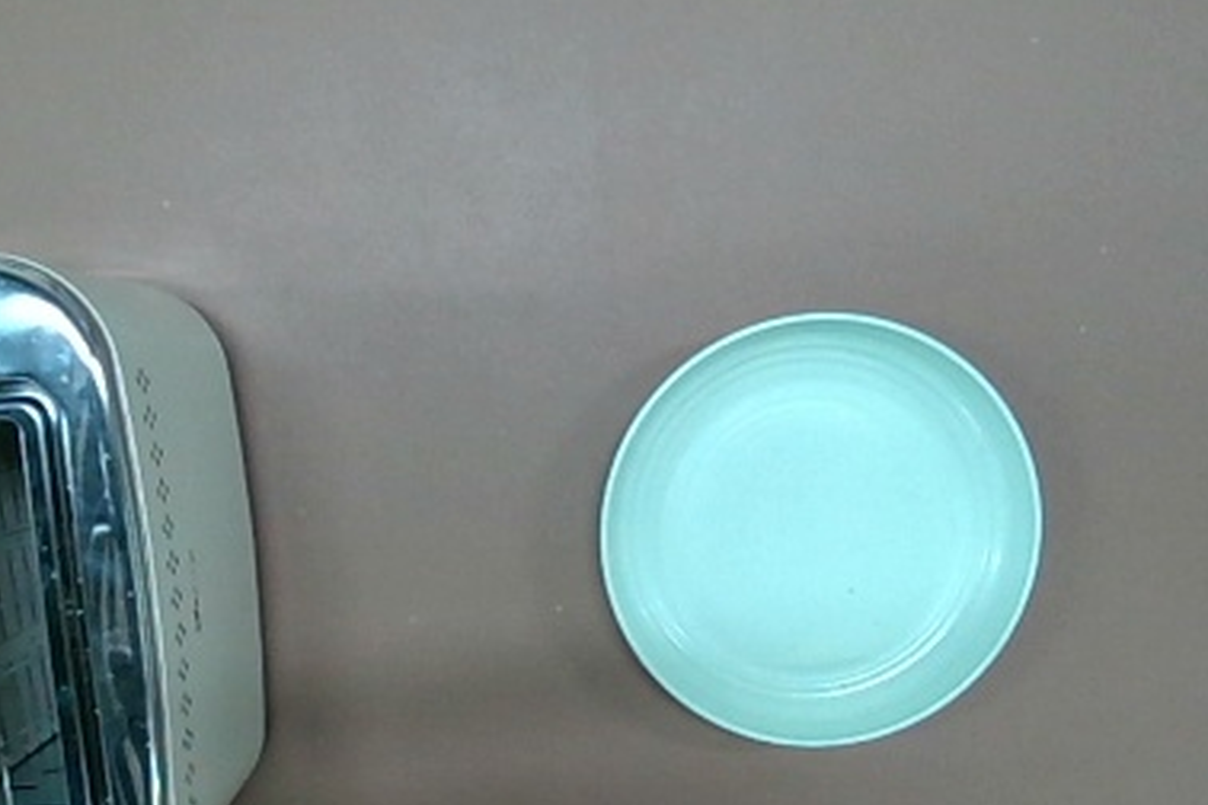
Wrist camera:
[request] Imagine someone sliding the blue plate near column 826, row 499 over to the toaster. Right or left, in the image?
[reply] left
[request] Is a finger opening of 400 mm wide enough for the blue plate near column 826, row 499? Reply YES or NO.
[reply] YES
